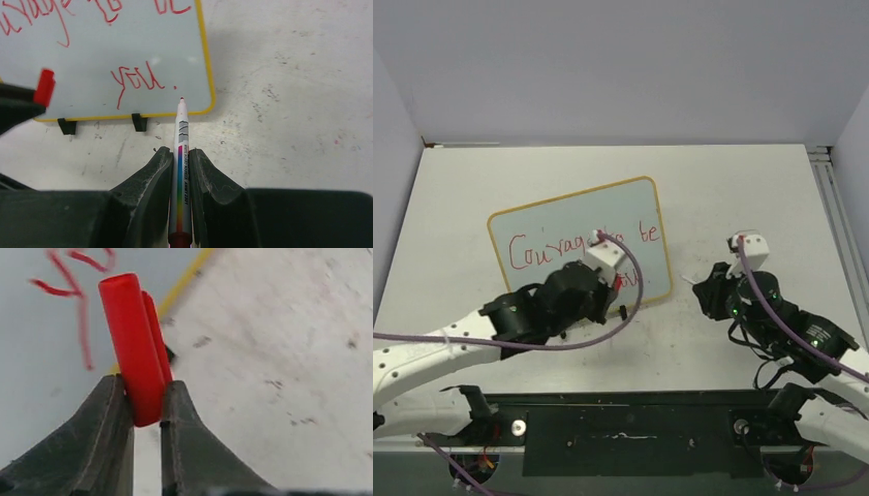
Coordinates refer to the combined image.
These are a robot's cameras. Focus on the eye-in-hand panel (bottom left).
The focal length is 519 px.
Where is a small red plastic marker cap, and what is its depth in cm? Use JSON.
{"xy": [129, 325], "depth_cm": 13.6}
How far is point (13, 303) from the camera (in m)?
0.23
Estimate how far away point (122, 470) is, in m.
0.10
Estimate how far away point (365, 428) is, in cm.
32.2
